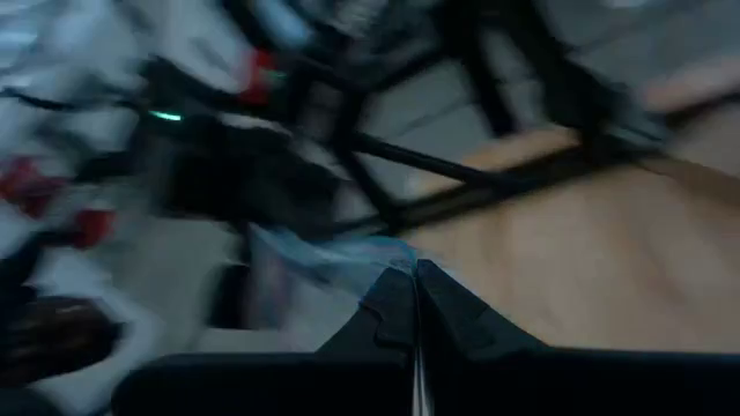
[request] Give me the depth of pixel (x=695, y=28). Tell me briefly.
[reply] The estimated depth of pixel (x=695, y=28) from the camera is 171 cm.
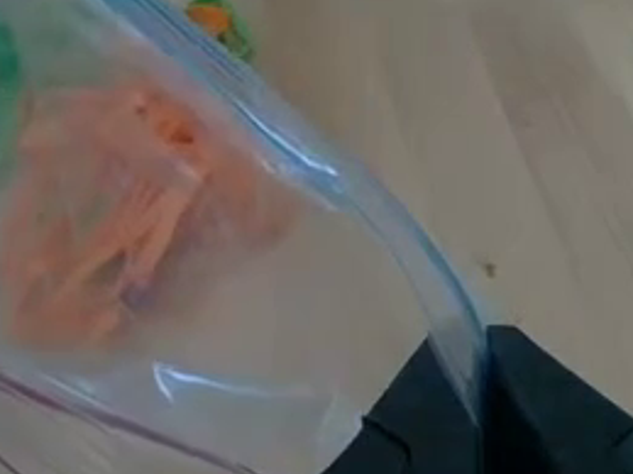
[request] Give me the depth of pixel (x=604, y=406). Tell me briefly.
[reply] The estimated depth of pixel (x=604, y=406) from the camera is 8 cm.
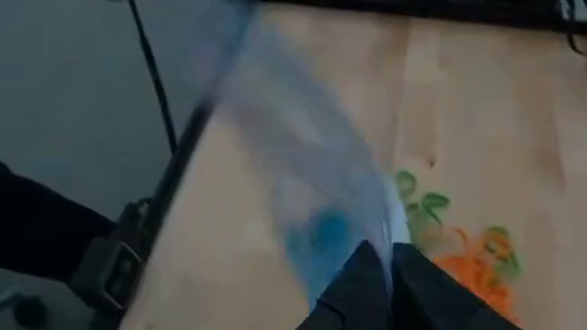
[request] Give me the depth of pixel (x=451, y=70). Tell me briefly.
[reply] The estimated depth of pixel (x=451, y=70) from the camera is 56 cm.
